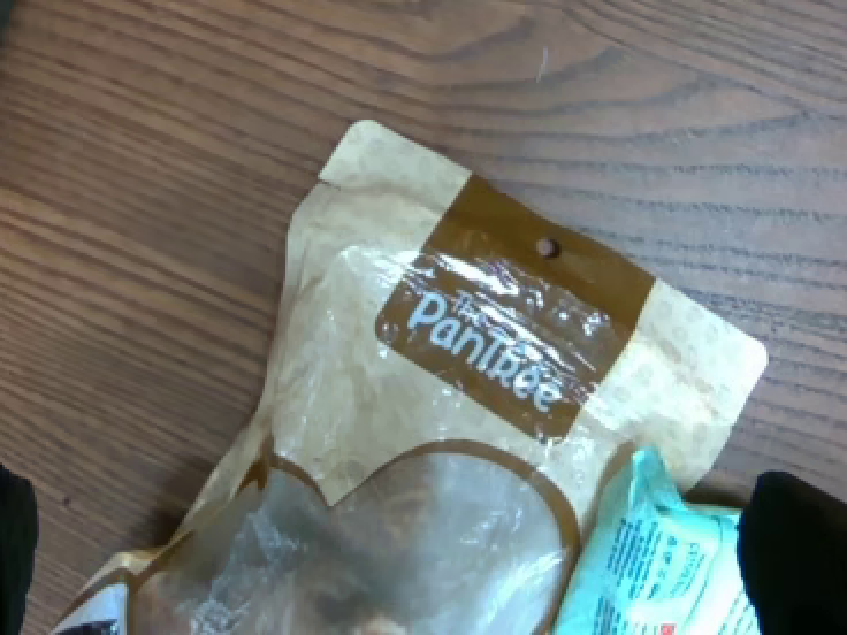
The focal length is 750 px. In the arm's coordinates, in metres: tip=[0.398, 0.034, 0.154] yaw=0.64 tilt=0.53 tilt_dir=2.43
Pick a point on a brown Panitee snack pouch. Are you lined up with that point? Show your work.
Brown Panitee snack pouch: pixel (493, 357)
Spot straight below the gripper: (429, 376)
Error right in the image: about 0.020 m
Error up in the image: about 0.006 m
Image right, in the arm's axes = (cos(yaw), sin(yaw)) = (cos(0.64), sin(0.64)) = (0.802, 0.597)
Image up, in the arm's axes = (-sin(yaw), cos(yaw)) = (-0.597, 0.802)
Move = error right * image right + error up * image up = 0.020 * (0.802, 0.597) + 0.006 * (-0.597, 0.802) = (0.012, 0.017) m
Goal = tip + move = (0.398, 0.034) + (0.012, 0.017) = (0.410, 0.051) m
Length of the move = sqrt(0.012^2 + 0.017^2) = 0.021 m
Lined up (within 0.02 m)? 0.021 >= 0.02, so no
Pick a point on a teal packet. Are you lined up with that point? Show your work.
Teal packet: pixel (657, 599)
Spot straight below the gripper: (429, 376)
Error right in the image: about 0.066 m
Error up in the image: about -0.060 m
Image right, in the arm's axes = (cos(yaw), sin(yaw)) = (cos(0.64), sin(0.64)) = (0.802, 0.597)
Image up, in the arm's axes = (-sin(yaw), cos(yaw)) = (-0.597, 0.802)
Move = error right * image right + error up * image up = 0.066 * (0.802, 0.597) + (-0.060) * (-0.597, 0.802) = (0.089, -0.009) m
Goal = tip + move = (0.398, 0.034) + (0.089, -0.009) = (0.487, 0.025) m
Length of the move = sqrt(0.089^2 + (-0.009)^2) = 0.089 m
Lined up (within 0.02 m)? 0.089 >= 0.02, so no
